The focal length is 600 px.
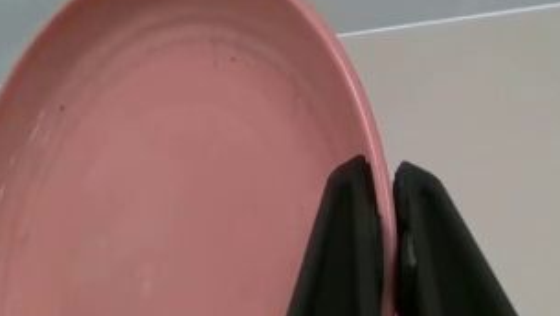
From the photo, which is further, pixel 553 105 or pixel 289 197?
pixel 553 105

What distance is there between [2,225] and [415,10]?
2.113ft

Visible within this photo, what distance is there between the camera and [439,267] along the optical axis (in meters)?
0.09

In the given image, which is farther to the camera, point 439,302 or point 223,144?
point 223,144

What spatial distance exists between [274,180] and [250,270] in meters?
0.02

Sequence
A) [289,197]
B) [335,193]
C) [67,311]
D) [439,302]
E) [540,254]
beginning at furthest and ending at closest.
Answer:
[540,254] > [67,311] > [289,197] > [335,193] > [439,302]

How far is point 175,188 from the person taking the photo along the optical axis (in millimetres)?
168

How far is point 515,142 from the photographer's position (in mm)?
508

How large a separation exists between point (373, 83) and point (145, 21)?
1.722ft

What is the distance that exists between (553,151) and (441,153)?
0.10 m

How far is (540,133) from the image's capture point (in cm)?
50.5

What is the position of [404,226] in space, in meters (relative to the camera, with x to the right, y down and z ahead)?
(0.022, 0.012, 0.104)

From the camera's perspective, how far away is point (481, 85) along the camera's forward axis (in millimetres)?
597

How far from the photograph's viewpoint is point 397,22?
0.77 meters

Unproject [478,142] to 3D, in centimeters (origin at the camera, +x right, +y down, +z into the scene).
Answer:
(17.8, -1.4, 52.6)

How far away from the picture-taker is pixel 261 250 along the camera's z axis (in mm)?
147

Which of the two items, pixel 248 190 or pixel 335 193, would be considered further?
pixel 248 190

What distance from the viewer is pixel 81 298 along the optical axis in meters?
0.18

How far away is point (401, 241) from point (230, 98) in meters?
0.07

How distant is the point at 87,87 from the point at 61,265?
0.05m

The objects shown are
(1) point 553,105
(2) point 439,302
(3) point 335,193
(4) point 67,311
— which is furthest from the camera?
(1) point 553,105

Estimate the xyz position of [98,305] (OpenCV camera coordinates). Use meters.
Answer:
(-0.053, 0.043, 0.177)

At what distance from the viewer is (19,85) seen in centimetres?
18.6
